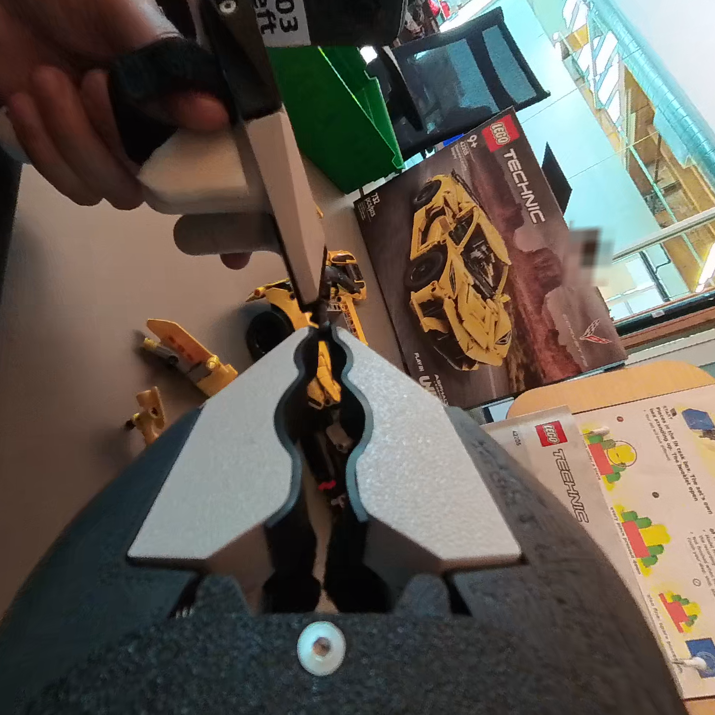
The printed set box @ x=486, y=268 lies at roughly 58.5 centimeters from the camera.
The instruction booklet @ x=677, y=516 has a depth from the camera of 45.0 centimeters.
Along the camera's viewing axis, the spot at pixel x=316, y=175 is 60.3 centimeters out.
Taking depth into account, the printed set box @ x=486, y=268 and the instruction booklet @ x=677, y=516 are 36.3 centimeters apart.
Between the spot at pixel x=88, y=688 and the spot at pixel x=174, y=480, the one that lies farther from the camera is the spot at pixel x=174, y=480.
The spot at pixel x=312, y=40 sits 21.5 centimeters from the camera.
From where the picture was taken, the spot at pixel x=110, y=539 is about 6.2 centimeters away.
Looking at the spot at pixel x=199, y=204 and the spot at pixel x=710, y=507, the camera sits closer to the spot at pixel x=199, y=204.
